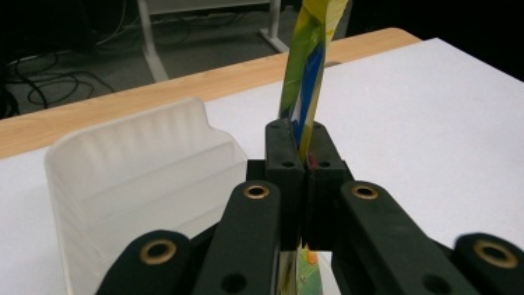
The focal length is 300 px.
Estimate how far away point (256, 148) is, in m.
0.350
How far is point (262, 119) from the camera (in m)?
0.388
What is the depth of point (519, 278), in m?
0.050
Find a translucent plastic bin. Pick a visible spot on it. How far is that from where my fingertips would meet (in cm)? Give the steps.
Where the fingertips would meet: at (288, 147), depth: about 11.4 cm
Translucent plastic bin: at (165, 181), depth: about 25.1 cm
Forward = object depth - fingertip depth = 25.1 - 11.4 = 13.7 cm
Right of the fingertips: about -9.0 cm
Down from the fingertips: about 3.7 cm
Total distance = sqrt(forward^2 + right^2 + down^2) = sqrt(13.7^2 + (-9.0)^2 + 3.7^2) = 16.8 cm
